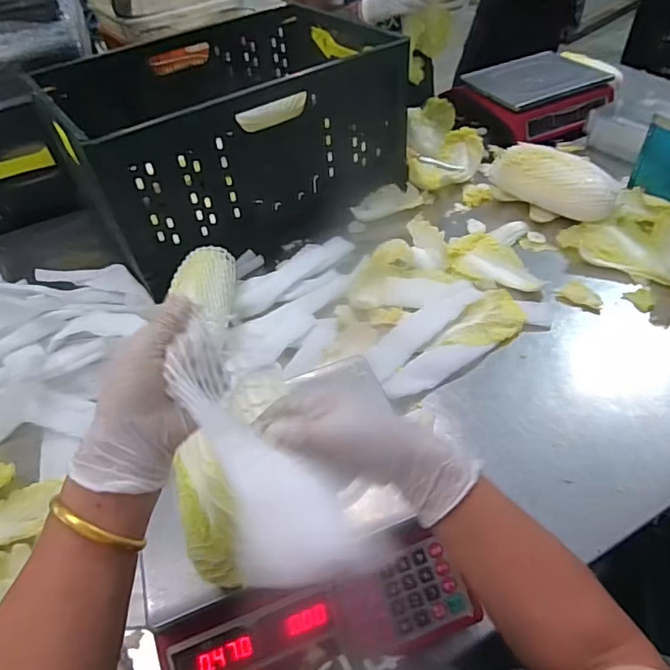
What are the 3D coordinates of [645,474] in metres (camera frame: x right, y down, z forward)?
(0.375, 0.169, 0.586)

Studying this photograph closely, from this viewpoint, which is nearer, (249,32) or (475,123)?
(249,32)

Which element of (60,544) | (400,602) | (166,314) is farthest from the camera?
(400,602)

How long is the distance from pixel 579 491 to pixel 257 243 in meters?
0.674

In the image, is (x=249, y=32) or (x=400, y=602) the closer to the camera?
(x=400, y=602)

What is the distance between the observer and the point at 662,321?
0.788 m

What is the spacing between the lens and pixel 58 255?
3.474ft

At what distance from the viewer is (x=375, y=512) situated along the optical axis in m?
0.481

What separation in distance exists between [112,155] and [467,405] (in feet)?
2.030

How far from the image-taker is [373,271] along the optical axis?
2.776ft

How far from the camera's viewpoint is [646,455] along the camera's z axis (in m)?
0.600

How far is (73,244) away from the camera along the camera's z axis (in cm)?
106.4

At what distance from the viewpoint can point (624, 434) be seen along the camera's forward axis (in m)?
0.618

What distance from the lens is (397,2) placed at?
1025mm

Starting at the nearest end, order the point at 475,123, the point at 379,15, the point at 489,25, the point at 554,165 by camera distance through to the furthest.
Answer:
the point at 554,165
the point at 379,15
the point at 475,123
the point at 489,25

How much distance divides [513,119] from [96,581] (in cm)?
117.5

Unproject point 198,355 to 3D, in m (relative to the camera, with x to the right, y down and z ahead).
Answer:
(-0.092, 0.014, 0.331)

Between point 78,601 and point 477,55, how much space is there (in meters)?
2.398

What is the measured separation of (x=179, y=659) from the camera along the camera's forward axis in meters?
0.443

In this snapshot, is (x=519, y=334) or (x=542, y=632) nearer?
(x=542, y=632)

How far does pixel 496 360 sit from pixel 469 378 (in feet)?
0.178

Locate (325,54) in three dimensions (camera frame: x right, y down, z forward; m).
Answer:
(-0.021, -0.620, 1.088)

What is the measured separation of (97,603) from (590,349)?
2.285ft
